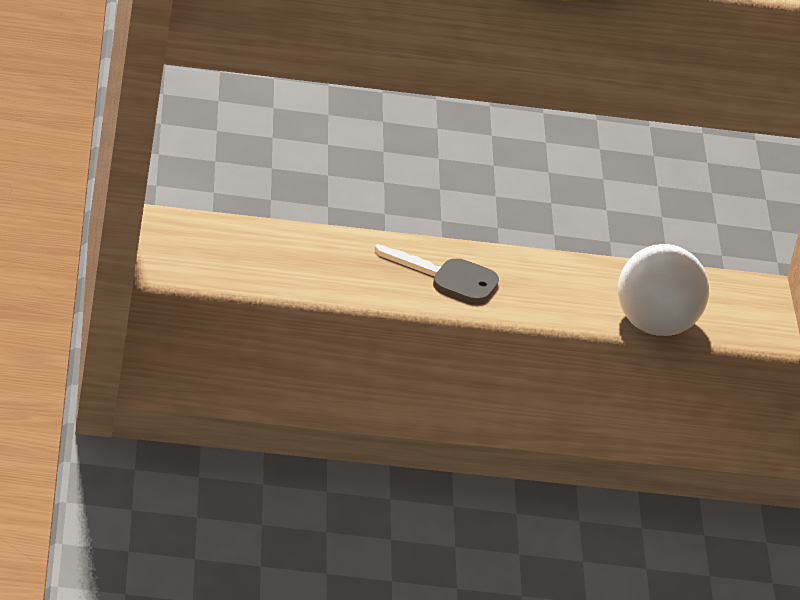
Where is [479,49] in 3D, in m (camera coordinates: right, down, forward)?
(0.032, -0.099, 1.416)

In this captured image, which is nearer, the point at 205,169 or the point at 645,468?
the point at 645,468

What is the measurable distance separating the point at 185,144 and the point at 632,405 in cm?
27.5

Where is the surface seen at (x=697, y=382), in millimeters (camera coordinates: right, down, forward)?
(131, 36, 1576)

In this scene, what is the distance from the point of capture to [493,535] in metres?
1.490

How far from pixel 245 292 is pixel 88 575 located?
0.645 feet

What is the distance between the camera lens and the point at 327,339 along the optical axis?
5.114 feet

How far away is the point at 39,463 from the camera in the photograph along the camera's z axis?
274.7cm

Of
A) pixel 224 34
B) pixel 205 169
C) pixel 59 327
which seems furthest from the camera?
pixel 59 327

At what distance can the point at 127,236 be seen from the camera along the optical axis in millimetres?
1444

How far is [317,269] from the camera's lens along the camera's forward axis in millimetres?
1601

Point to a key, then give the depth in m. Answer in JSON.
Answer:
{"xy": [450, 275], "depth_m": 1.607}

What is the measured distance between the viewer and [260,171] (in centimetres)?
168.8

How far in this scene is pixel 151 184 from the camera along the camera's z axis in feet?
5.459

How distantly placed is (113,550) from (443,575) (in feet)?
0.445

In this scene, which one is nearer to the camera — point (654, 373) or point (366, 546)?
point (366, 546)

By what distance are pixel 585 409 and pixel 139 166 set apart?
0.796 feet

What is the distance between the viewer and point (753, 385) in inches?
62.25
